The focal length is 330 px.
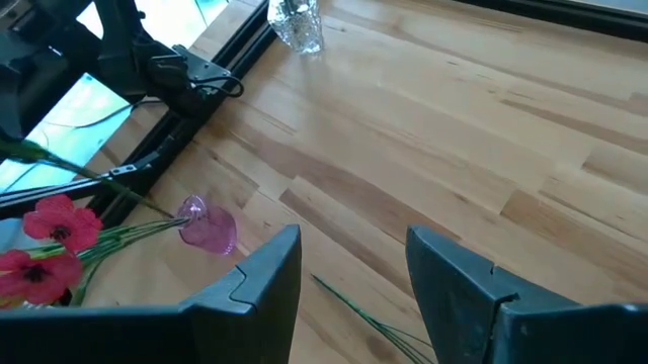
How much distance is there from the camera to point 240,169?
0.51 metres

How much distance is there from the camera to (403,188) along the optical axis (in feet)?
1.37

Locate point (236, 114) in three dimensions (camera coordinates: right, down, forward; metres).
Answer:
(-0.161, -0.115, 0.563)

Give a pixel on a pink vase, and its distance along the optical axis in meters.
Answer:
(208,228), 0.423 meters

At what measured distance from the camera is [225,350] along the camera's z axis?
4.5cm

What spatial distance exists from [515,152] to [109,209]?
61.7 cm

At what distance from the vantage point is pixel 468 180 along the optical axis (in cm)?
39.4

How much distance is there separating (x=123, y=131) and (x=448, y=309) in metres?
0.72

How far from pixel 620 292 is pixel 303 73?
0.49m

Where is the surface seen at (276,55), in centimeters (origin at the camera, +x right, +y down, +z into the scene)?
(-9.6, -22.8, 58.8)

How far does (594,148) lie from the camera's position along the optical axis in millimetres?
364

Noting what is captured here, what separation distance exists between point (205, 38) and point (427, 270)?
0.71m

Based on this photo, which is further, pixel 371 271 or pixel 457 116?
pixel 457 116

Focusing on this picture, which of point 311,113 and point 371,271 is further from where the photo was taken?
point 311,113

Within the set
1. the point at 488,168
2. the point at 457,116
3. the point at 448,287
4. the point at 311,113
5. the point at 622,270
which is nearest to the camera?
the point at 448,287

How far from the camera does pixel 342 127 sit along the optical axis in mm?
482

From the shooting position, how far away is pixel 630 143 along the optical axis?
0.35 metres

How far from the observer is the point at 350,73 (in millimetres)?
518
